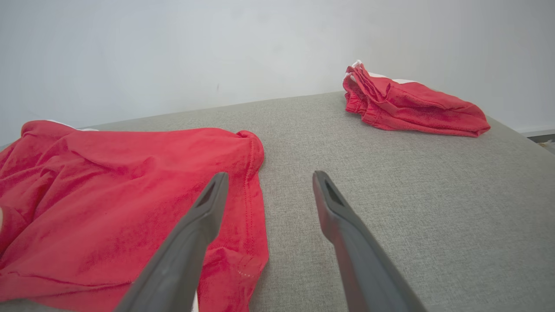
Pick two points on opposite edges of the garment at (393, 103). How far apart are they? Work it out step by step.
True size ≈ 19.6 cm
Endpoints: (343, 84), (478, 135)
Size in the image = sqrt((478 - 343)^2 + (135 - 84)^2) = 144 px
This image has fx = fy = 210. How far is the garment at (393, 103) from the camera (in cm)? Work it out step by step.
Depth = focal length * true size / size in the image = 210 * 19.6 / 144 = 28.6 cm
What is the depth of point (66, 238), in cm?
17.1
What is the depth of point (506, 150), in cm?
24.3
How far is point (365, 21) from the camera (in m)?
0.505
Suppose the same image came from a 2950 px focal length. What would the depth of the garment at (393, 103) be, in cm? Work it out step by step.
Depth = focal length * true size / size in the image = 2950 * 19.6 / 144 = 401.5 cm
